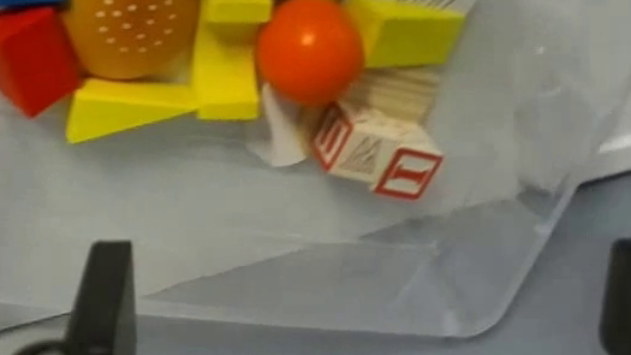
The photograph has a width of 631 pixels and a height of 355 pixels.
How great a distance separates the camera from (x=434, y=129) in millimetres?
504

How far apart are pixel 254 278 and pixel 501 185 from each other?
160mm

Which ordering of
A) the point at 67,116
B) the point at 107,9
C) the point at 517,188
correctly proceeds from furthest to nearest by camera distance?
the point at 517,188, the point at 67,116, the point at 107,9

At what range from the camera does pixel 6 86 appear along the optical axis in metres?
0.385

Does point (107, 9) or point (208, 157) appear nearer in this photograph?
point (107, 9)

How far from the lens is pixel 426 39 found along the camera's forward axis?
0.456 metres

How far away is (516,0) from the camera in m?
0.477

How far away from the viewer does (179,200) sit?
0.486m

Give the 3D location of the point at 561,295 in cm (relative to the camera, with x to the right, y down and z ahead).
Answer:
(13.2, 6.4, 49.9)

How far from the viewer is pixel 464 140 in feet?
1.697

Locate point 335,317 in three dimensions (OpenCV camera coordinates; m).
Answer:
(0.010, 0.073, 0.469)

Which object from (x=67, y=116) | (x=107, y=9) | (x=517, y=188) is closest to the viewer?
(x=107, y=9)

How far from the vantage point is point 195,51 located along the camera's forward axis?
42.9cm

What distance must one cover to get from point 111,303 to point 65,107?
1.052 ft

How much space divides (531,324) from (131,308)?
0.370 metres

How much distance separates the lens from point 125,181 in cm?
46.8

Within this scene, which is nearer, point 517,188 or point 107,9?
point 107,9

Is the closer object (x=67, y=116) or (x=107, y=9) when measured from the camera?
(x=107, y=9)

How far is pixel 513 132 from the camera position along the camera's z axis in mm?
526

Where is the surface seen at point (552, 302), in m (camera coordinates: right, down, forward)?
(0.126, 0.067, 0.496)

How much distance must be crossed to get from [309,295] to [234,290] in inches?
1.72

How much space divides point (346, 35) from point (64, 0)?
13.2cm

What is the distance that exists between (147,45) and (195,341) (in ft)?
0.562
